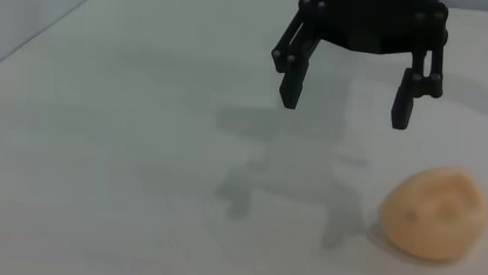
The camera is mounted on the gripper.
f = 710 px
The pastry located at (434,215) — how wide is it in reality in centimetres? 6.3
